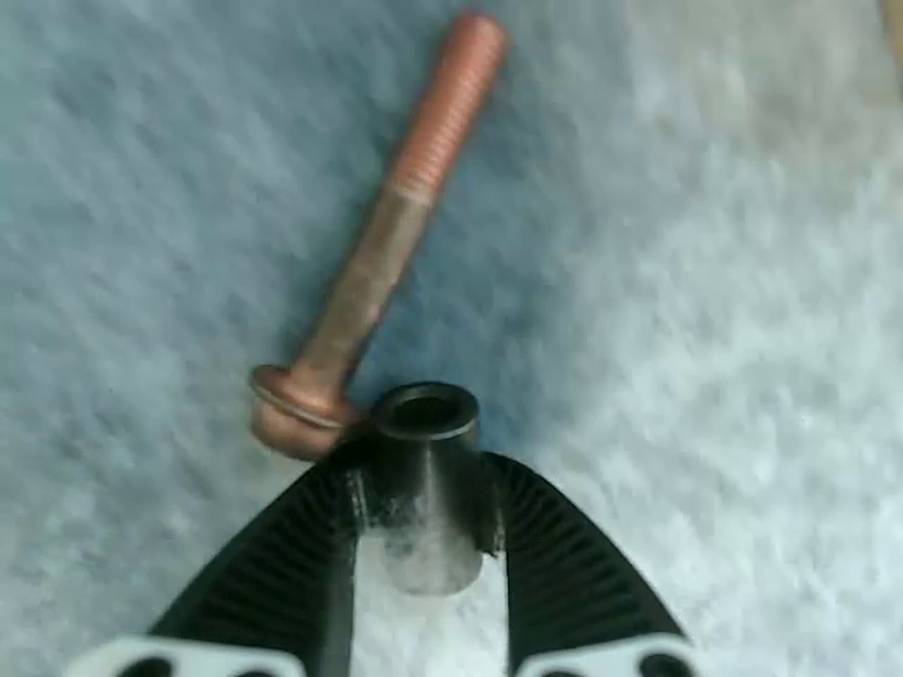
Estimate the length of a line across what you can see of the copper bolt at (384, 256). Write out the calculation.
Real size ≈ 8.0 cm
Opposite edges: (274, 447), (504, 49)
Apparent size = √((504 − 274)² + (447 − 49)²) = 460 px
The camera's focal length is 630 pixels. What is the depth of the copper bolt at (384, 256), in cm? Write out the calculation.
Distance = focal length × real size ÷ apparent size = 630 × 8.0 ÷ 460 = 11.0 cm
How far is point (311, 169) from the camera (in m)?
0.107
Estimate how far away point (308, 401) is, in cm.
11.2
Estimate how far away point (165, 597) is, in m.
0.126
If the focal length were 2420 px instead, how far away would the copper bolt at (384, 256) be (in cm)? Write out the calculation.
Distance = focal length × real size ÷ apparent size = 2420 × 8.0 ÷ 460 = 42.1 cm
